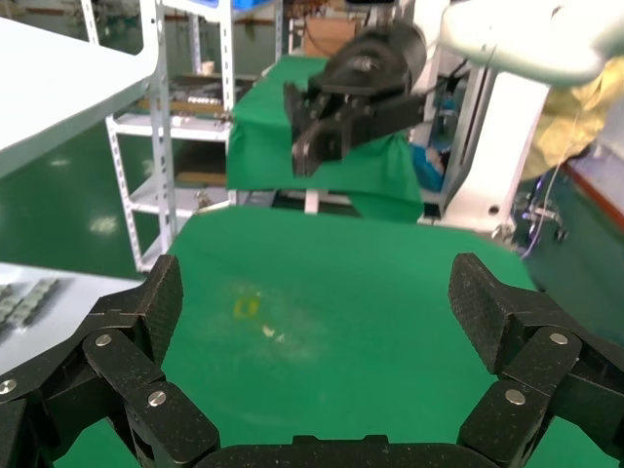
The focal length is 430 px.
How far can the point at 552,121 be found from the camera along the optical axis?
198.5cm

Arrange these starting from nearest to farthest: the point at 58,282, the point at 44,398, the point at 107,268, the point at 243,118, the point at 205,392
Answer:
1. the point at 44,398
2. the point at 205,392
3. the point at 58,282
4. the point at 243,118
5. the point at 107,268

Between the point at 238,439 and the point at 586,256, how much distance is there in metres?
2.46

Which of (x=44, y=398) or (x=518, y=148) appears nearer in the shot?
(x=44, y=398)

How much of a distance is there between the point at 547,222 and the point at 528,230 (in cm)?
25.8

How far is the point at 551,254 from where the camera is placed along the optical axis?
2.32m

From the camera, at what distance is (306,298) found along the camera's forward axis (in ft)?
1.98

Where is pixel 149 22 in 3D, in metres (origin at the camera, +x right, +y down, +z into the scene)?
(-0.223, -0.290, 0.568)

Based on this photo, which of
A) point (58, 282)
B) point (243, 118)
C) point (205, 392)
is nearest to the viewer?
point (205, 392)

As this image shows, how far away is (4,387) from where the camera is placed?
0.284 feet

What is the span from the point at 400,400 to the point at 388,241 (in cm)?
32.2

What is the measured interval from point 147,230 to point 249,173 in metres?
0.85

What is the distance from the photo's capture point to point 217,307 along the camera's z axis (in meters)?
0.57

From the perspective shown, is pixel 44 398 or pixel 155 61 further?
pixel 155 61

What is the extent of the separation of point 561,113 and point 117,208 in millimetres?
2190

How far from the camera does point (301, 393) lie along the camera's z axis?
46.9 cm

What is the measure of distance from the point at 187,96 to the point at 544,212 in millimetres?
1988

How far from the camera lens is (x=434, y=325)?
23.01 inches

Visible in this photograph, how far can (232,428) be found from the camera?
16.69 inches

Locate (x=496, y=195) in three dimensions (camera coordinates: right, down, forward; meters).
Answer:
(0.780, -0.162, 1.849)

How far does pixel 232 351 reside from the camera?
0.51 metres

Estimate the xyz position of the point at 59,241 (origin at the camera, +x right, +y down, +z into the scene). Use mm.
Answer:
(-1190, 35, 1922)

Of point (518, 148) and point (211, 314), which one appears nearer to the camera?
point (211, 314)
